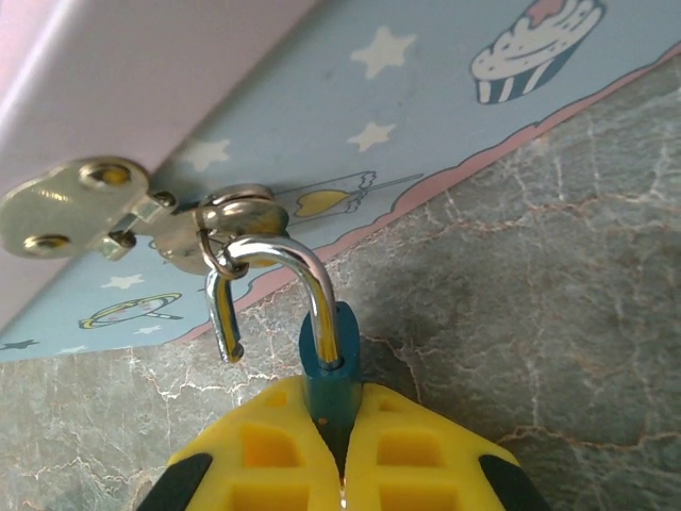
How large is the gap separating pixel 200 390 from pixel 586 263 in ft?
0.381

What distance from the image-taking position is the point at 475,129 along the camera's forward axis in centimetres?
7.3

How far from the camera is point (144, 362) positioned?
0.508 feet

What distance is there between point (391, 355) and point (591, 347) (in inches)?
1.58

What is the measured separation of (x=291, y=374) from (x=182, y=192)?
0.213 feet

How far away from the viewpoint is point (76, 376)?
7.40 inches

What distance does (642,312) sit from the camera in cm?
6.8

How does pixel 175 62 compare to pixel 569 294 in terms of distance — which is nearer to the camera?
pixel 175 62

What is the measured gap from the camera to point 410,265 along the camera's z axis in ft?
0.306

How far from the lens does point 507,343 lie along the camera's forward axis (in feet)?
0.262

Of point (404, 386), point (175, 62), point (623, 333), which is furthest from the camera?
point (404, 386)

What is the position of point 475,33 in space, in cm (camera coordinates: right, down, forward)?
(1.7, -2.9, 5.4)

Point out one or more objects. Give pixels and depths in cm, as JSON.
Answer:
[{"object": "tiny blue-teal metal padlock", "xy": [327, 367], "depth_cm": 7.5}]

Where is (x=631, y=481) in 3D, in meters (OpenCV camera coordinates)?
(0.047, 0.037, 0.067)

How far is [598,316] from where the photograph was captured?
0.234ft

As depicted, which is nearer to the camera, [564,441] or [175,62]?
[175,62]

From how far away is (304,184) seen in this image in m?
0.074

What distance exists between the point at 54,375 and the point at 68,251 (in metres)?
0.184
